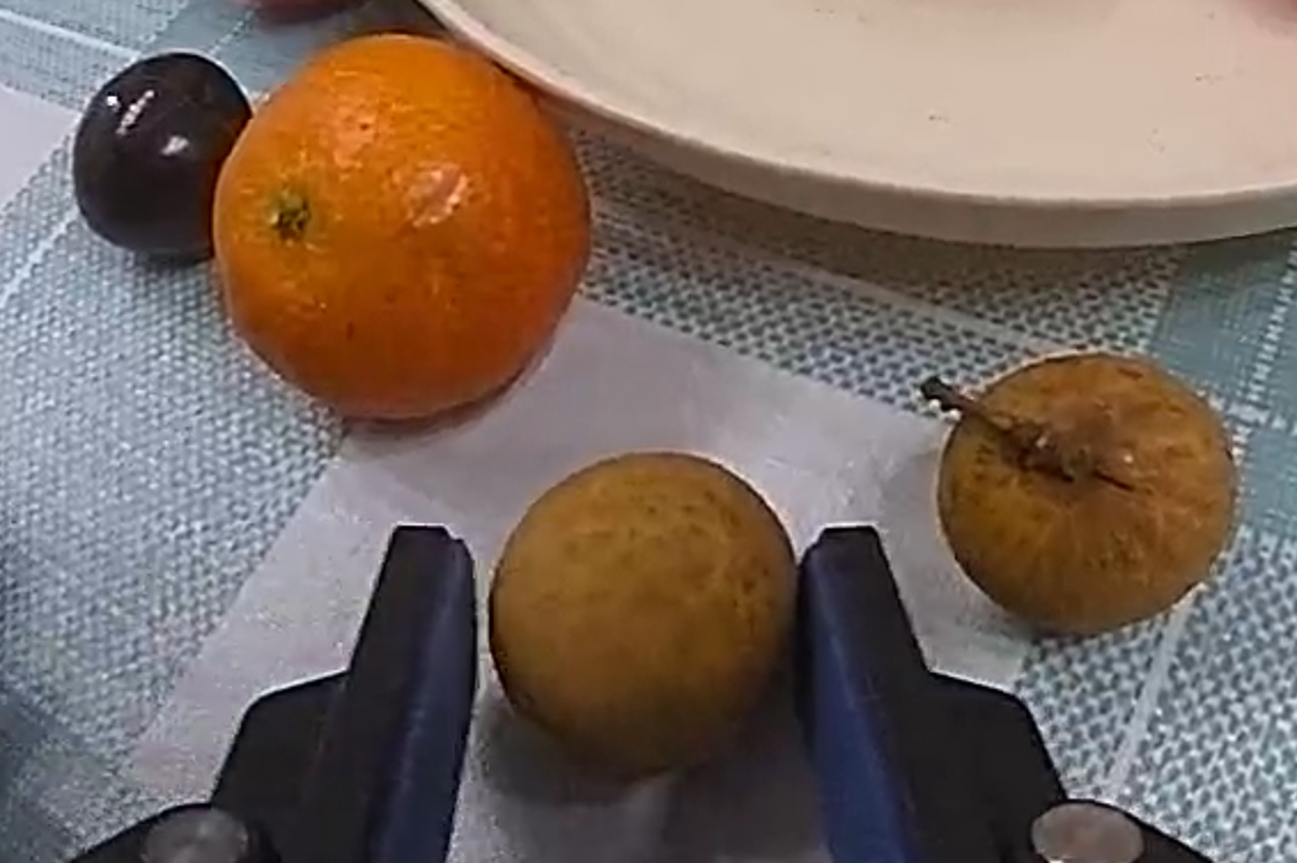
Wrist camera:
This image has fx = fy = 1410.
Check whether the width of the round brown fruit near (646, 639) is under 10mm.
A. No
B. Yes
A. No
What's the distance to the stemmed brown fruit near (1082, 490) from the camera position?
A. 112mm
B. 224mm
A. 112mm
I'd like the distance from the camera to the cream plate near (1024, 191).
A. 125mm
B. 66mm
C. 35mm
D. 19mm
A. 125mm
